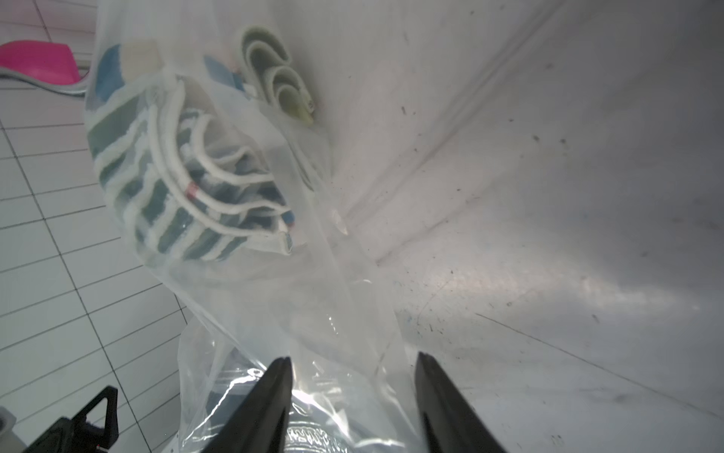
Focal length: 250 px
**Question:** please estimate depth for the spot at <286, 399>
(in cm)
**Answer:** about 9.7 centimetres

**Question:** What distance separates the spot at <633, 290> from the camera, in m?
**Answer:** about 0.097 metres

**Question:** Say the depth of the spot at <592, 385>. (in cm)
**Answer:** about 11.7 centimetres

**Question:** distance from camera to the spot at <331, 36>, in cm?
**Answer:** about 16.5 centimetres

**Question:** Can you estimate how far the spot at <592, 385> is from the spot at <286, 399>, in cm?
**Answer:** about 13.8 centimetres

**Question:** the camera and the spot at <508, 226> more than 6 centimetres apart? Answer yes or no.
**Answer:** yes

